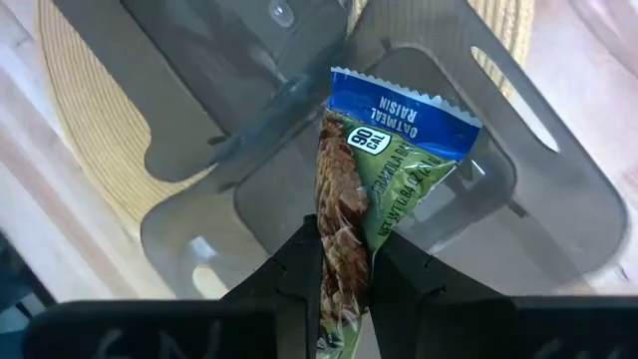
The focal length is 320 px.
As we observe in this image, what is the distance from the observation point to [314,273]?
0.229 feet

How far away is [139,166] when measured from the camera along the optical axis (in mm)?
272

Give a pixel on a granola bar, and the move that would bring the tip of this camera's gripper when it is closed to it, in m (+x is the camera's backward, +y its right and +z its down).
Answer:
(371, 179), offset (0.027, 0.003, -0.018)

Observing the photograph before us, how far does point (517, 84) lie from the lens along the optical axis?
18.7 centimetres

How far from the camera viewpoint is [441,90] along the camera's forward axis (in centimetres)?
19.8

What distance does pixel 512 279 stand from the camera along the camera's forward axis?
0.209 meters

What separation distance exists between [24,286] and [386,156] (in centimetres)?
43.0

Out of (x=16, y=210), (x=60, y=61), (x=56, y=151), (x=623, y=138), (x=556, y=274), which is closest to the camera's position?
(x=623, y=138)

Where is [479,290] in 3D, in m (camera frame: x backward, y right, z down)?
(-0.061, 0.031, 0.022)

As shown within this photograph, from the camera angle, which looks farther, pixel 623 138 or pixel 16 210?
pixel 16 210

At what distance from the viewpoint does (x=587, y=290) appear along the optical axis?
199 millimetres

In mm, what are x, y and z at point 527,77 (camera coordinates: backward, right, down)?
(-186, 122, -57)

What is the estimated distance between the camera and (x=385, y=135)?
0.083 meters

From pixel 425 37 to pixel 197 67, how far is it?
0.158 meters

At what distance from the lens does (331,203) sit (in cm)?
8.5

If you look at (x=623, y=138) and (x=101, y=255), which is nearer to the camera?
(x=623, y=138)

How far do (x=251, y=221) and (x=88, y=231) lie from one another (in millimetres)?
175

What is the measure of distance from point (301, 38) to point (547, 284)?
0.735ft
